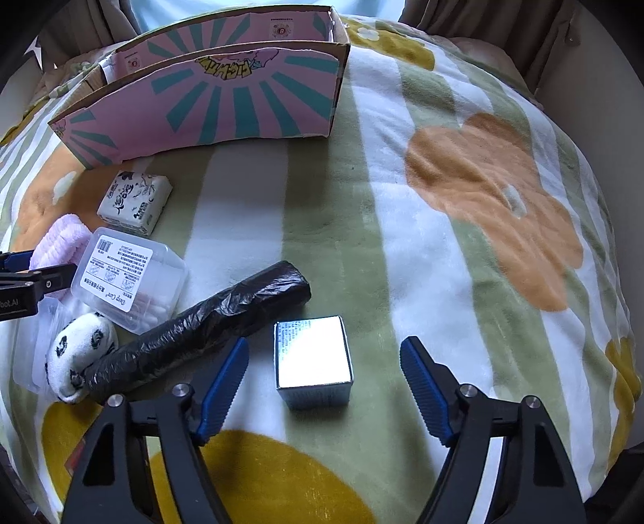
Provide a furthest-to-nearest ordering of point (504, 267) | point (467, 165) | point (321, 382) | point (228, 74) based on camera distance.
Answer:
point (467, 165) > point (504, 267) > point (228, 74) > point (321, 382)

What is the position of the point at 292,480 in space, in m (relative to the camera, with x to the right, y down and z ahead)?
(-0.015, 0.103, 0.092)

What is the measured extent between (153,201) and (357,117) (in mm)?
213

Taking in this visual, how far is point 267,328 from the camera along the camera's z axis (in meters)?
0.140

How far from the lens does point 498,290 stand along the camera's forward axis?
15.9cm

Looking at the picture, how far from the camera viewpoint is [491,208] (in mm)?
200

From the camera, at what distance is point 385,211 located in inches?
7.48

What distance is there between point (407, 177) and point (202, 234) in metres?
0.189

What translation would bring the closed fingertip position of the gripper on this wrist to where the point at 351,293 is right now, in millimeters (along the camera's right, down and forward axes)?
(17, -25, 28)

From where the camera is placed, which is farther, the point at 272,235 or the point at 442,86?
the point at 442,86

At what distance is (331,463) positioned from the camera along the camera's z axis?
3.95 inches

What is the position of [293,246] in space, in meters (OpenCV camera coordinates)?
(-0.020, -0.020, 0.167)

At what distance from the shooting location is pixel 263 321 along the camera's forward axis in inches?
5.05

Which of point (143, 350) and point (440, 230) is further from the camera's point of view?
point (440, 230)

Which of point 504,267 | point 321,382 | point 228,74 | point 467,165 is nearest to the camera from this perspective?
point 321,382

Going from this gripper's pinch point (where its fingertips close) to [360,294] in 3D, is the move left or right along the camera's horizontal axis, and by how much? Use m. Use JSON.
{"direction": "right", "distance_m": 0.024}

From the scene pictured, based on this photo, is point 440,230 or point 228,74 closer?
point 228,74

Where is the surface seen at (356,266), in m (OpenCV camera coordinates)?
(0.023, -0.006, 0.165)

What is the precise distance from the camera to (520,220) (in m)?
0.200

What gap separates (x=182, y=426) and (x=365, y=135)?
26.5 centimetres

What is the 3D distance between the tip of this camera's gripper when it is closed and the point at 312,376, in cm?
2.9

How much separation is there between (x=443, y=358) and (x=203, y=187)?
218 millimetres

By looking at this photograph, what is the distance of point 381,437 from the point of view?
110 mm

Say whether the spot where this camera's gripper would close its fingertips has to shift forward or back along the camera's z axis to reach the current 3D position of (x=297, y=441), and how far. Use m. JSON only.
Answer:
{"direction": "back", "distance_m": 0.022}

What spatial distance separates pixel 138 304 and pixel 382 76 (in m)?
0.349

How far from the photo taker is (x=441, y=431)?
2.40 inches

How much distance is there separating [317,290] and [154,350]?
104mm
